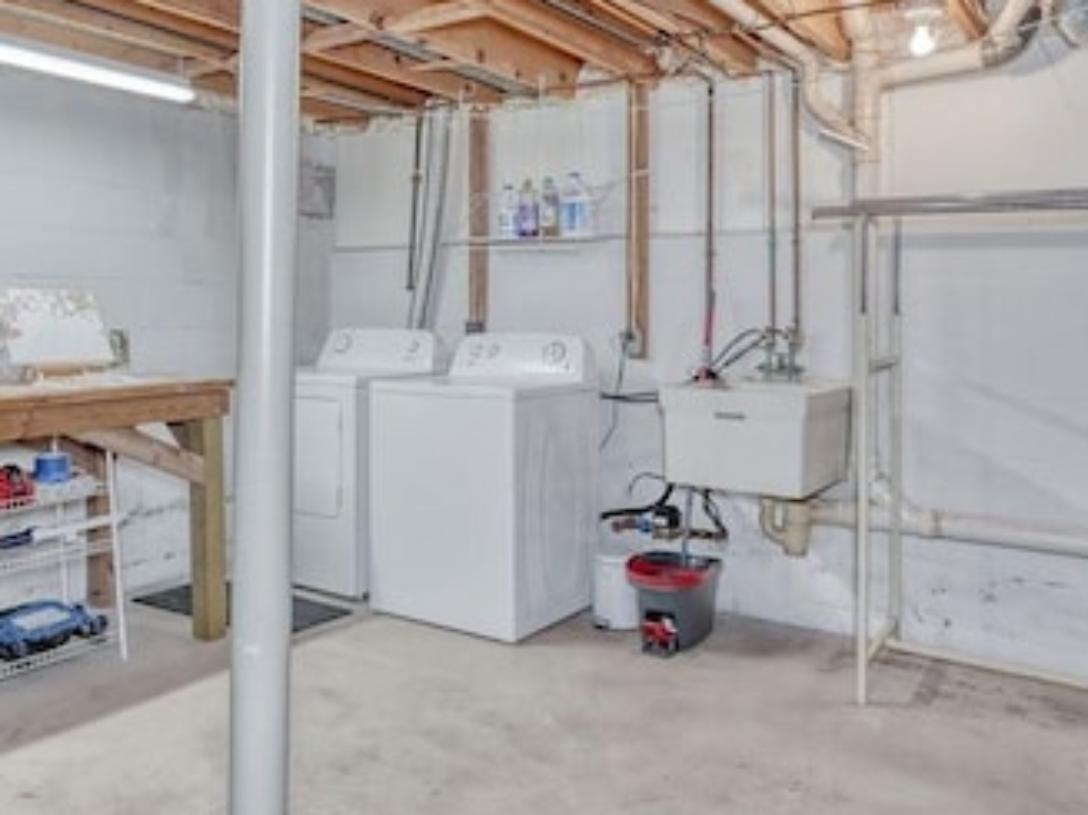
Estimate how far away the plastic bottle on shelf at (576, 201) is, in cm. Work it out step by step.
Opposite edges: (576, 172), (575, 238)
Physical span ≈ 30.3 cm
Span in the image = √((576 − 575)² + (238 − 172)²) = 66 px
Focal length ≈ 1020 px
Depth = focal length × physical span ÷ span in the image = 1020 × 30.3 ÷ 66 = 468.3 cm
